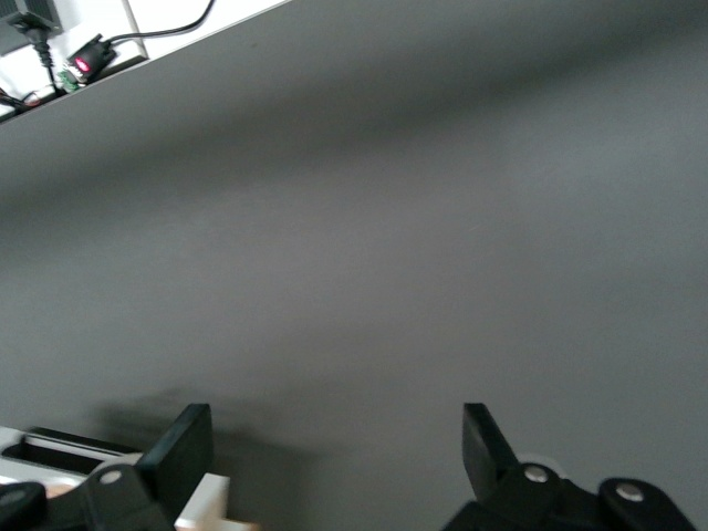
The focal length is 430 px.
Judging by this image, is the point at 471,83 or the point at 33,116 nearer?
the point at 471,83

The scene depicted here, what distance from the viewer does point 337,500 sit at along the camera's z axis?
623mm

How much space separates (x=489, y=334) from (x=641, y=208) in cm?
23.4

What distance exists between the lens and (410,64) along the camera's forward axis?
1.683 ft

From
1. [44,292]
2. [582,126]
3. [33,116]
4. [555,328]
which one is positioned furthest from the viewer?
[44,292]

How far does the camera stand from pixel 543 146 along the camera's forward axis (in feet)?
1.665

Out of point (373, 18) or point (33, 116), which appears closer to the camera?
point (373, 18)

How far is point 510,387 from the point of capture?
0.561 metres

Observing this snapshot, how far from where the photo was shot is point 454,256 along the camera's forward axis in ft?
1.782

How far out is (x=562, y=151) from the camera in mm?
506

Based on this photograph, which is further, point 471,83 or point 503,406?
point 503,406

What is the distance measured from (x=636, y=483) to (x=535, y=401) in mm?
508

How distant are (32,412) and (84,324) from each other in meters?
0.183

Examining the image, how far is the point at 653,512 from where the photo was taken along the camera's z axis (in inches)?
3.52

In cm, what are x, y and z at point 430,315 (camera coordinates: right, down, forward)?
(9.6, 6.3, 56.0)

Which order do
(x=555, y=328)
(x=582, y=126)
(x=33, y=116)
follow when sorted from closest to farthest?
1. (x=582, y=126)
2. (x=555, y=328)
3. (x=33, y=116)

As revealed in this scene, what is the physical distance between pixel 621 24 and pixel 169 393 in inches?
29.63

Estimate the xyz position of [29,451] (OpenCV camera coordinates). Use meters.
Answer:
(-0.399, 0.225, 0.517)

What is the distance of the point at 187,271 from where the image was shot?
0.597 m

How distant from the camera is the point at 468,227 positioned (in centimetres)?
53.5

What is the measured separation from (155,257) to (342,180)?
287 mm

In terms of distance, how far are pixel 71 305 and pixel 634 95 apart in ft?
2.622

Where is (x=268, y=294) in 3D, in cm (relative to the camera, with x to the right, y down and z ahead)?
(-12.1, 3.8, 58.6)
